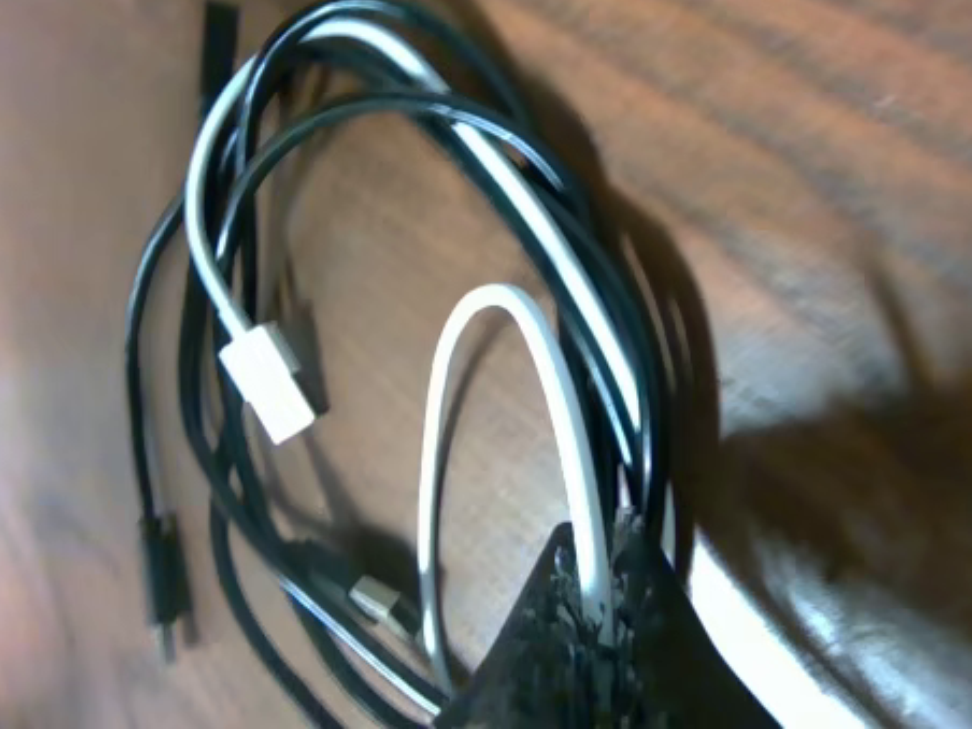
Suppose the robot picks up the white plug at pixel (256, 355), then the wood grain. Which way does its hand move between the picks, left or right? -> Right.
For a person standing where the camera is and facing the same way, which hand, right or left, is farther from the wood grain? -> Left.
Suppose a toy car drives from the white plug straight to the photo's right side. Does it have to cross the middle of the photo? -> Yes.
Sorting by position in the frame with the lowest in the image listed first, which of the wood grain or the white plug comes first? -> The white plug.
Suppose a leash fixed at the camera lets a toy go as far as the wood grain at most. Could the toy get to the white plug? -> No.
